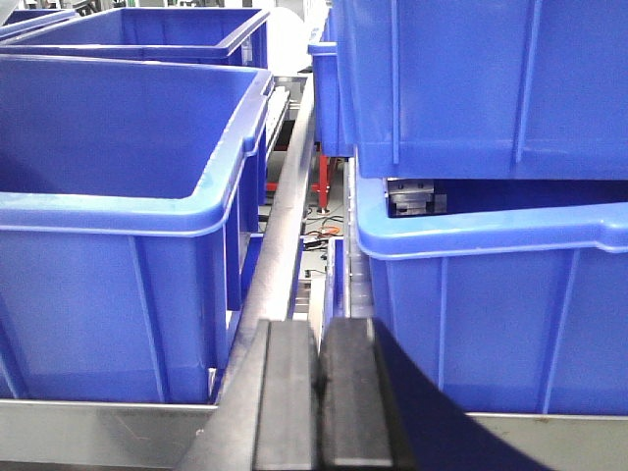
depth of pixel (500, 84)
30.4cm
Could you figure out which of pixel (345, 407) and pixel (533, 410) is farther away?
pixel (533, 410)
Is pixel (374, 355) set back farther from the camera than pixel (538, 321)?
nope
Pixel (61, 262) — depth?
27.4cm
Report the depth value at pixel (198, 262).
27.5cm
